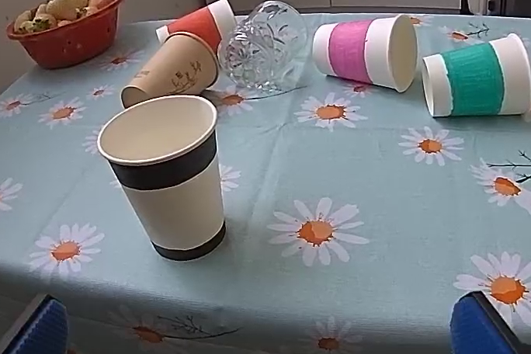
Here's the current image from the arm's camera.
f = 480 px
Ignore everything else; how wide is the pink-sleeved cup seen at 365,50, in millimeters?
62 mm
Please compute the straight-line distance between the green-sleeved cup seen at 476,76 and the daisy-print cloth seen at 379,181. [millimeters]
128 mm
Looking at this picture, how long is the pink-sleeved cup seen at 365,50, in millimeters?
104 mm
For this image, determine the depth of the pink-sleeved cup seen at 365,50. [millimeters]
435 mm
Which of the daisy-print cloth seen at 379,181 or the brown paper cup seen at 173,74 is the shorter distance from the camera?
the daisy-print cloth
What is the distance between the brown paper cup seen at 173,74 and the pink-sleeved cup seen at 365,50, measured point to point, in millimeters?
184 mm
